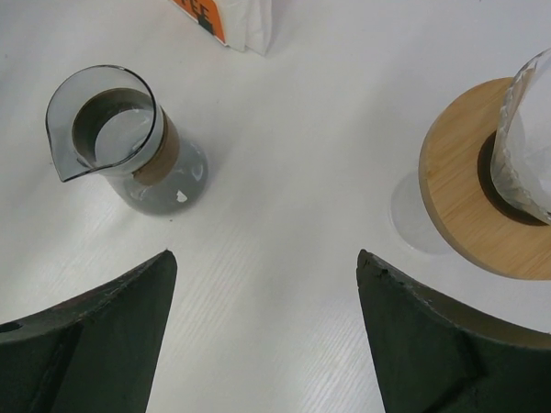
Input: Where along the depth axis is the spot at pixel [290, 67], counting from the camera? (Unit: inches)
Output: Maybe 14.8 inches.
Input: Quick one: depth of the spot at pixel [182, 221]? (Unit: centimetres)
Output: About 34.6 centimetres from the camera.
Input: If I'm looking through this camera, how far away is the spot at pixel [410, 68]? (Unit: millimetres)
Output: The camera is 373 millimetres from the spot at pixel [410, 68].
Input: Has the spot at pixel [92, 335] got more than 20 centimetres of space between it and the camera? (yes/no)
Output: No.
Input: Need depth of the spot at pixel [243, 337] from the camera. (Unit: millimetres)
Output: Estimated at 326 millimetres.
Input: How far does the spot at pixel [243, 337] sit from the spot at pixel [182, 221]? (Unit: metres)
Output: They're about 0.123 metres apart.
